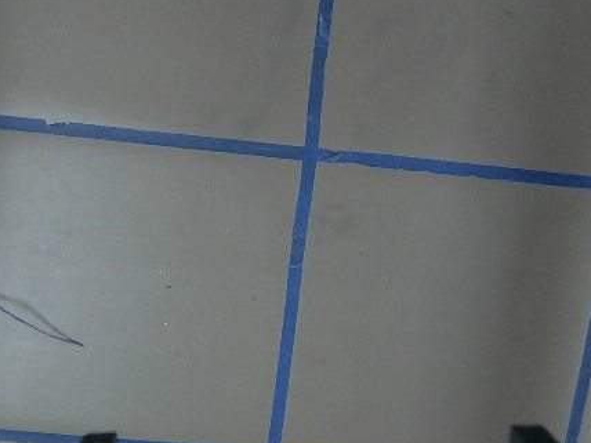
Prompt: Can you tell how far point (206, 293) is from the camera?
a) 48.0 centimetres b) 113.2 centimetres c) 73.7 centimetres
Response: a

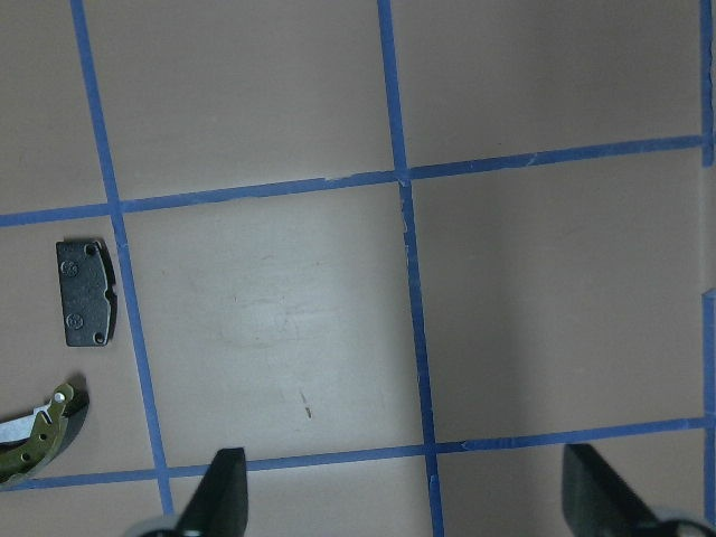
Prompt: Can you tell how far point (207, 150) is from the camera?
a) 26.8 centimetres b) 17.1 centimetres c) 66.2 centimetres d) 42.1 centimetres
Response: d

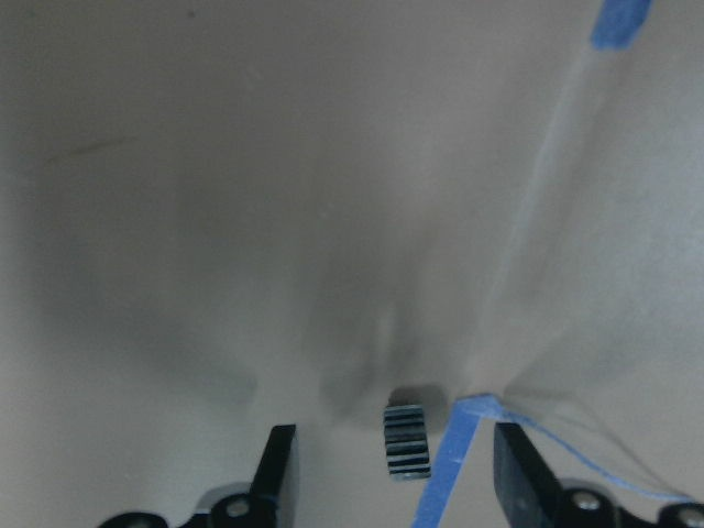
Prompt: Can you tell how far point (571, 490) is from the camera?
a) 11.3 centimetres b) 21.7 centimetres c) 79.8 centimetres d) 41.6 centimetres
Response: a

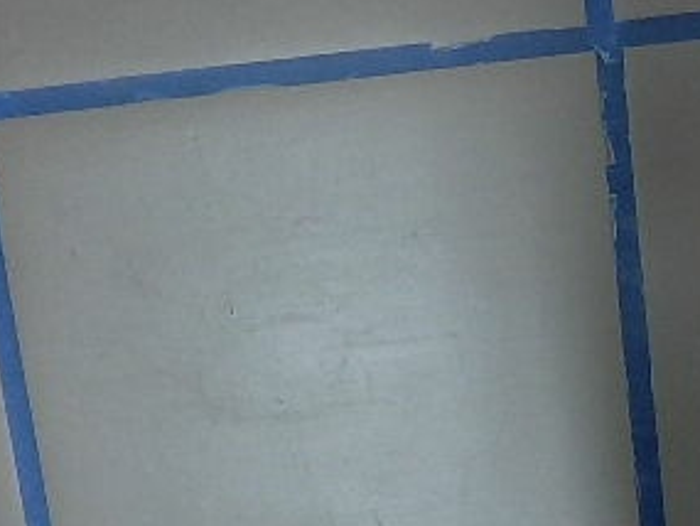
Prompt: Can you tell how far point (448, 261) is from the camera?
a) 21.9 centimetres b) 42.8 centimetres
Response: b

